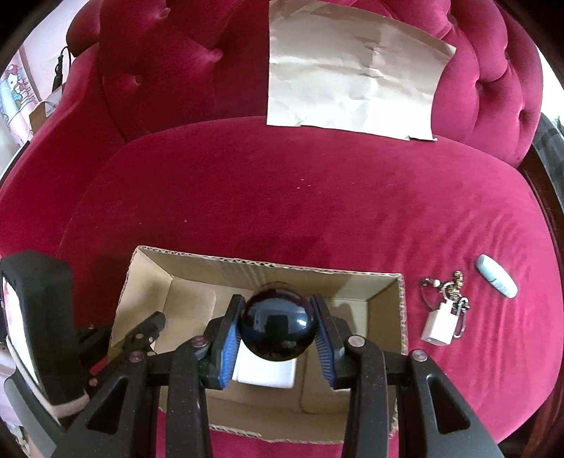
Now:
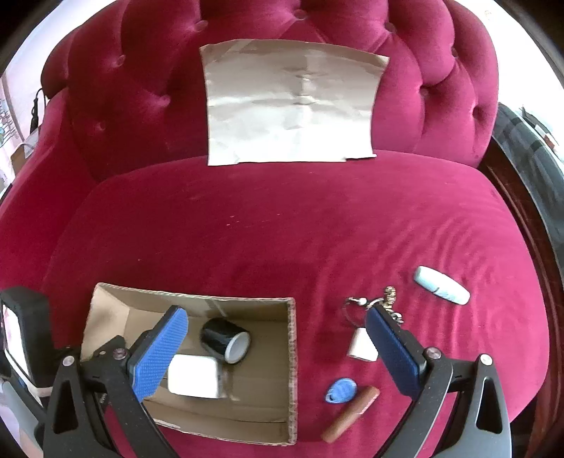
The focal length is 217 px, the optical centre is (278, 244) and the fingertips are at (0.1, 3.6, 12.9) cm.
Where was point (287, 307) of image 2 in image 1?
[397, 284]
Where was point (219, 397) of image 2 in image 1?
[292, 386]
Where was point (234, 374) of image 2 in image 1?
[307, 356]
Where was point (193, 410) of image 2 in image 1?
[252, 403]
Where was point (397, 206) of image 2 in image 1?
[458, 192]
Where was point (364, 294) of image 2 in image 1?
[436, 276]
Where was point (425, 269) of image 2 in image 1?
[487, 258]
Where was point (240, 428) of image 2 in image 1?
[308, 423]
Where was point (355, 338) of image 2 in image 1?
[432, 321]
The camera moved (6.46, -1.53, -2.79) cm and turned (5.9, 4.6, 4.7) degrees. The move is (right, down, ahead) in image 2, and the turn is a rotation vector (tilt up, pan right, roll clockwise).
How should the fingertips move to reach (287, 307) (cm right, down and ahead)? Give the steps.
Match in image 1: (397, 284)
Lens distortion: too large to triangulate
Depth by eye: about 16.6 cm
Right of the camera: about 0.8 cm
Down from the camera: about 5.0 cm
Offset = (right, down, depth) - fingertips = (0.8, 5.0, 16.6) - (0.1, 3.6, 12.9) = (0.7, 1.4, 3.7) cm
Between the fingers? no
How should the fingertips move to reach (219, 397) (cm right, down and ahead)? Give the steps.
Match in image 1: (292, 386)
Lens distortion: too large to triangulate
Depth by eye: about 17.1 cm
Right of the camera: about -5.8 cm
Down from the camera: about 15.3 cm
Offset = (right, down, depth) - fingertips = (-5.8, 15.3, 17.1) - (0.1, 3.6, 12.9) = (-5.9, 11.7, 4.2) cm
Between the fingers? no
